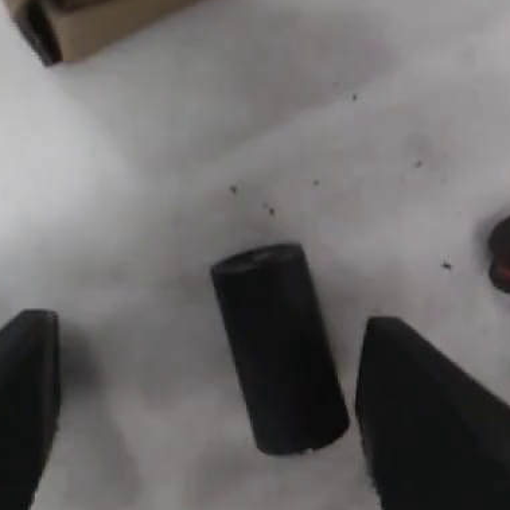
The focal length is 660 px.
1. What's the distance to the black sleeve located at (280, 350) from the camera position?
Looks like 11.9 cm.
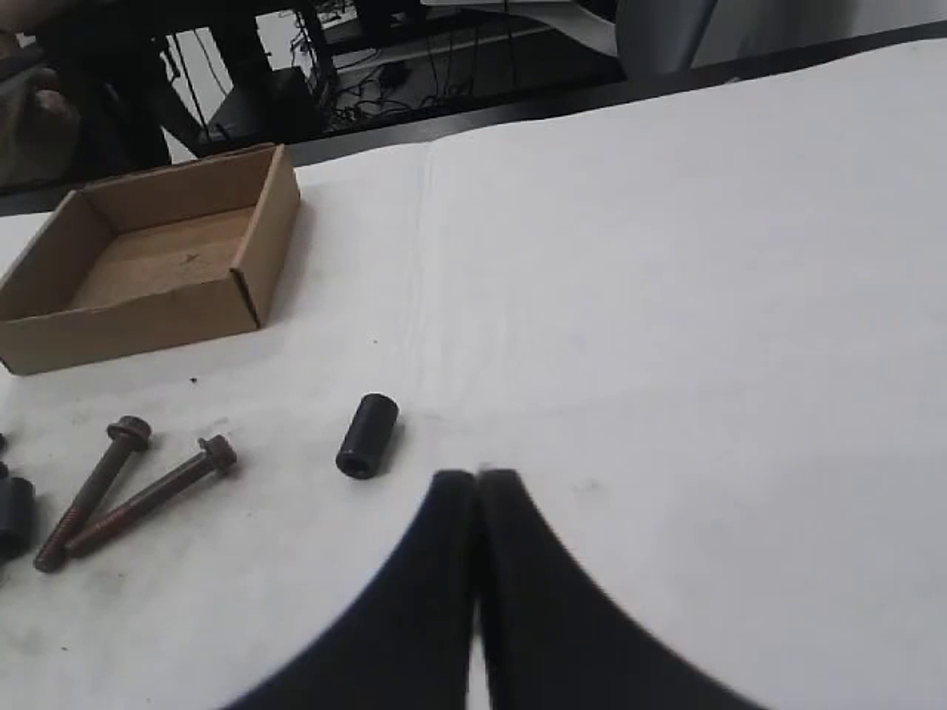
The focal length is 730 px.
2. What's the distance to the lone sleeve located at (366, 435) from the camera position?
Looks like 30.8 cm.
